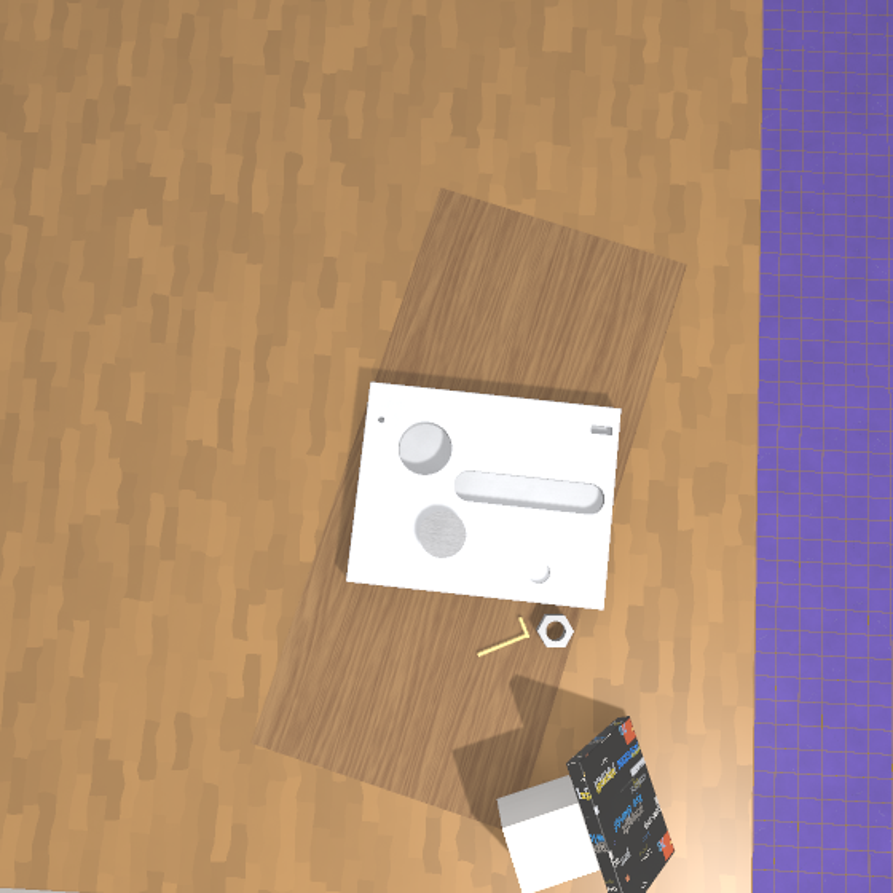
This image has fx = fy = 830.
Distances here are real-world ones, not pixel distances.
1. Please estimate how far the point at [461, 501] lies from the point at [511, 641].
123 mm.
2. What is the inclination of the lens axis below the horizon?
83°.
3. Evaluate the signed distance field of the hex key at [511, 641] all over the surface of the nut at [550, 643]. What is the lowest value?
7 mm.
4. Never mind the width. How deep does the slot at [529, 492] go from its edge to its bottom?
9 mm.
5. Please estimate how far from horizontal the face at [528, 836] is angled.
0°.
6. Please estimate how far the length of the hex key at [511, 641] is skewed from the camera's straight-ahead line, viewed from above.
70°.
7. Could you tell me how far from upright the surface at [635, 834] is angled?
37°.
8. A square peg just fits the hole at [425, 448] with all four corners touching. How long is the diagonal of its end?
45 mm.
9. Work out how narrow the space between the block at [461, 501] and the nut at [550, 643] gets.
8 mm.
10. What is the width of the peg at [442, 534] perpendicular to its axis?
38 mm.
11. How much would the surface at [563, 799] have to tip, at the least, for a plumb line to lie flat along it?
1°.
